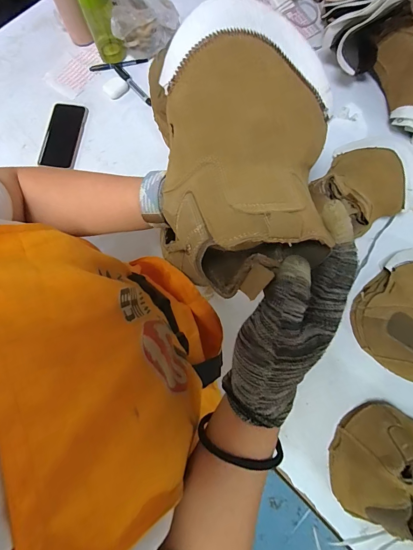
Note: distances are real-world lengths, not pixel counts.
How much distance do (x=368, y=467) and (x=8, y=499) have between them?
1.687ft

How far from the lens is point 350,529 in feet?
2.005

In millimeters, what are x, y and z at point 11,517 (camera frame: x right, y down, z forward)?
(-91, 110, 165)

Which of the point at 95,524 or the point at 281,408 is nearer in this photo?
the point at 95,524

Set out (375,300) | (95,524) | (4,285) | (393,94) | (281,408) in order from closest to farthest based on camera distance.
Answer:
(95,524), (4,285), (281,408), (375,300), (393,94)

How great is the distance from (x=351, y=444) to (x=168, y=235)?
0.454 m

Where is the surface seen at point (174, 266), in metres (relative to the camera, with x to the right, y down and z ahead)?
(-0.051, -0.019, 0.494)

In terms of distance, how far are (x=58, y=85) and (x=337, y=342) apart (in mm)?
863

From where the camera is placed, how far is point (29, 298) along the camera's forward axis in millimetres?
222

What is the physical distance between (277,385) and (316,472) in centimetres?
47.7

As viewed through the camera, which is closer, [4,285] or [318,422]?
[4,285]

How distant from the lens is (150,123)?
68.5 cm

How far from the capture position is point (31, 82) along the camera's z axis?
27.55 inches

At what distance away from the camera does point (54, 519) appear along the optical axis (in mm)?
177

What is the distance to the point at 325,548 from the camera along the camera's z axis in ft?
4.562

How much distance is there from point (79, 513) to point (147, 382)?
0.301 feet

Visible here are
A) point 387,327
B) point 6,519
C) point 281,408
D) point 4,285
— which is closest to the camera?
point 6,519

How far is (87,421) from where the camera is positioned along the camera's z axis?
21.3cm

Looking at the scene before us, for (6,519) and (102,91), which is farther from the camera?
(102,91)

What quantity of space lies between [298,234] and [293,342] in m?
0.072

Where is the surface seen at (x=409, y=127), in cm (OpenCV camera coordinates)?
(43.9, -32.4, 64.2)

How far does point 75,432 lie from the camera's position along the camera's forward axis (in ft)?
0.673

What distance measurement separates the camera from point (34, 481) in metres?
0.178
